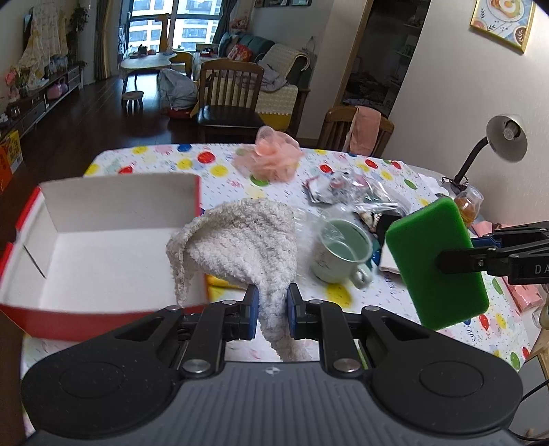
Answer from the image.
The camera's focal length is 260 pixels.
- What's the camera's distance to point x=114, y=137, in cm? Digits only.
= 193.0
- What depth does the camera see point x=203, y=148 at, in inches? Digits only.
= 24.2
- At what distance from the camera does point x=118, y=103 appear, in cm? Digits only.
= 249.0
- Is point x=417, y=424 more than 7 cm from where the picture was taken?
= Nope
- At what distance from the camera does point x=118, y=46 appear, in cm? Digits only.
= 306.0
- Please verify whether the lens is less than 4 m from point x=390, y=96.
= Yep
